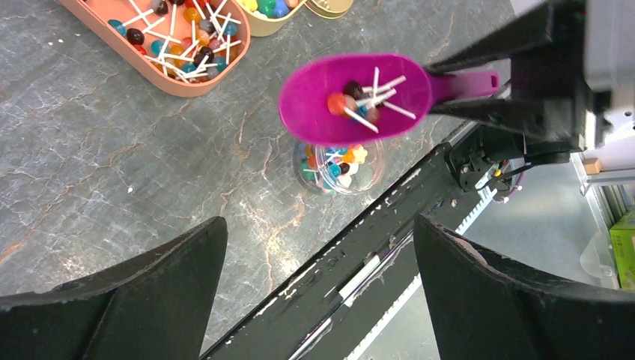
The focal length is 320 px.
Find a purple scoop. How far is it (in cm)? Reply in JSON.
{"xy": [320, 127], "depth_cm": 21.9}
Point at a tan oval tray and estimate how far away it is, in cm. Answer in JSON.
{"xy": [183, 90], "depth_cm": 27.9}
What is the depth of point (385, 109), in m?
0.253
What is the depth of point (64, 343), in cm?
5.6
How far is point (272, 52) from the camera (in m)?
0.358
